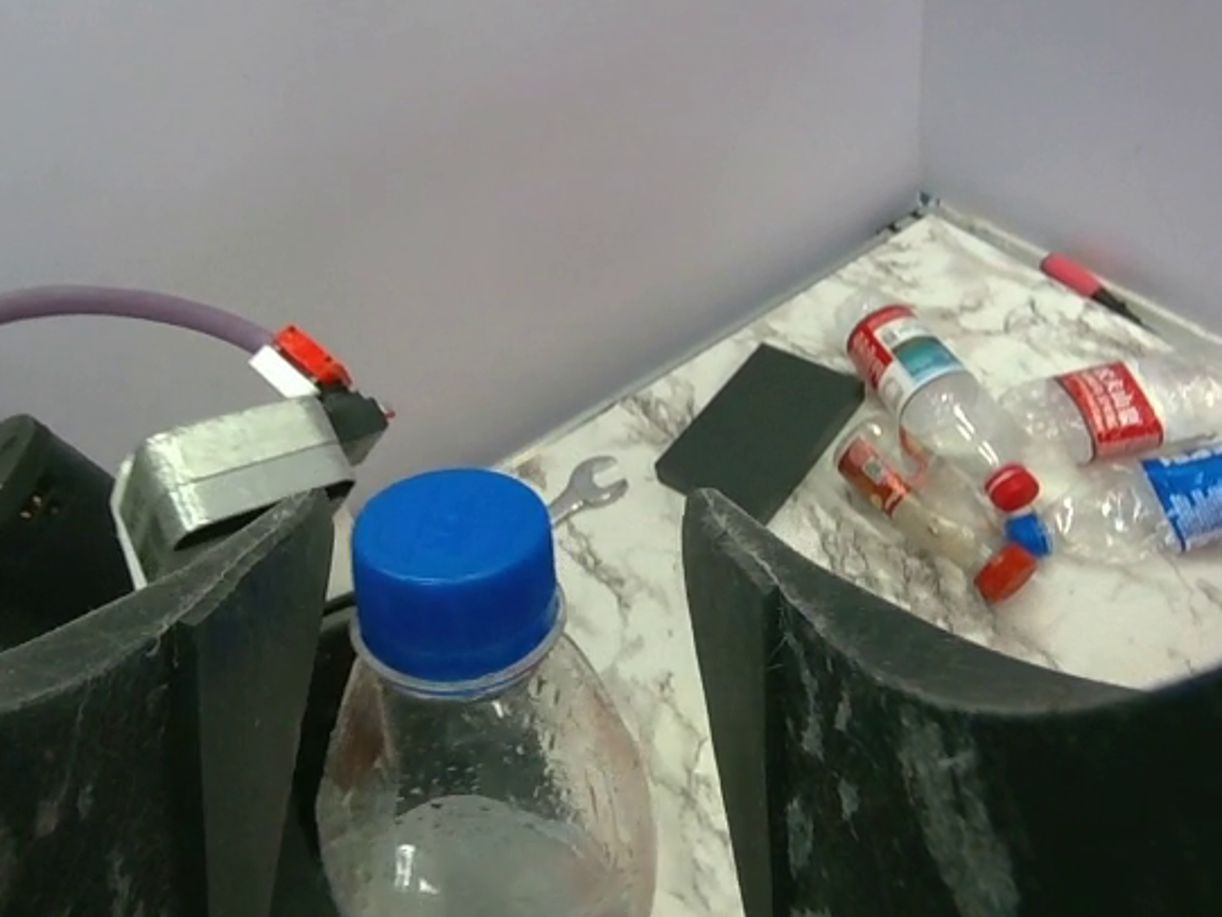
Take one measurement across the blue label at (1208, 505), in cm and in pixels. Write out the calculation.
True span ≈ 5.9 cm
Endpoints: (1197, 451), (1217, 542)
Apparent span = √((1217 − 1197)² + (542 − 451)²) = 93 px
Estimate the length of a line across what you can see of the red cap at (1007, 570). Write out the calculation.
True span ≈ 4.1 cm
Endpoints: (982, 596), (1027, 551)
Apparent span = √((1027 − 982)² + (596 − 551)²) = 64 px
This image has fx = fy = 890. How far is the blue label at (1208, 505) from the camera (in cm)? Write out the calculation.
Distance = focal length × true span / apparent span = 890 × 5.9 / 93 = 56.5 cm
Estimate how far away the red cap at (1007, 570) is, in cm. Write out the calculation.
Distance = focal length × true span / apparent span = 890 × 4.1 / 64 = 57.0 cm
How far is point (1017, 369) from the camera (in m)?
0.725
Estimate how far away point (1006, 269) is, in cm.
80.3
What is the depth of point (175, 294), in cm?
62.1
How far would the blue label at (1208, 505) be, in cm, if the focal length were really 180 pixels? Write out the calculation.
Distance = focal length × true span / apparent span = 180 × 5.9 / 93 = 11.4 cm
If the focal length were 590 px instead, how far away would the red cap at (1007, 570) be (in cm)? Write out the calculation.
Distance = focal length × true span / apparent span = 590 × 4.1 / 64 = 37.8 cm
